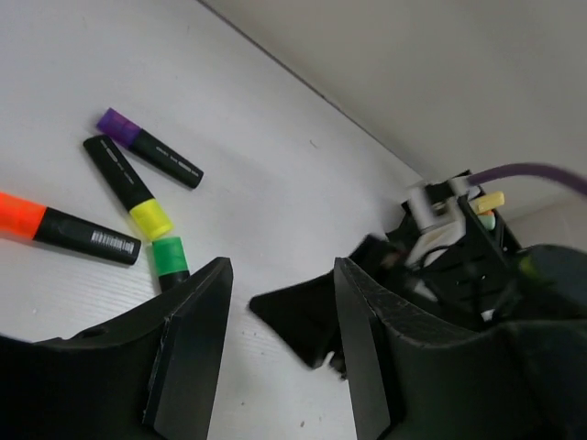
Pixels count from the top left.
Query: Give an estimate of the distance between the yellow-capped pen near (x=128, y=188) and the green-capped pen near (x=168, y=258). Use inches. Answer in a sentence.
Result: A string stretched from the yellow-capped pen near (x=128, y=188) to the green-capped pen near (x=168, y=258) would measure 2.7 inches.
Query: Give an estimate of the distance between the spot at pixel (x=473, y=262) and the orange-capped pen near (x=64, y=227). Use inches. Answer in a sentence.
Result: A string stretched from the spot at pixel (x=473, y=262) to the orange-capped pen near (x=64, y=227) would measure 20.2 inches.
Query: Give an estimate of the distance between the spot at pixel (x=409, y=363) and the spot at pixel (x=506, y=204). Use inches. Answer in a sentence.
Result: A string stretched from the spot at pixel (x=409, y=363) to the spot at pixel (x=506, y=204) would measure 37.1 inches.
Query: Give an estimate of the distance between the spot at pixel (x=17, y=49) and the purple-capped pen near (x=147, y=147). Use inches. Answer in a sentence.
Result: A string stretched from the spot at pixel (x=17, y=49) to the purple-capped pen near (x=147, y=147) would measure 5.1 inches.
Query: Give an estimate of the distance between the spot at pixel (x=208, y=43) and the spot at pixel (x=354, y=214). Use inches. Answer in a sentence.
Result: A string stretched from the spot at pixel (x=208, y=43) to the spot at pixel (x=354, y=214) would measure 12.2 inches.
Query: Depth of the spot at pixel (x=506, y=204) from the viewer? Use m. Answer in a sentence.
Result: The spot at pixel (x=506, y=204) is at a depth of 0.855 meters.
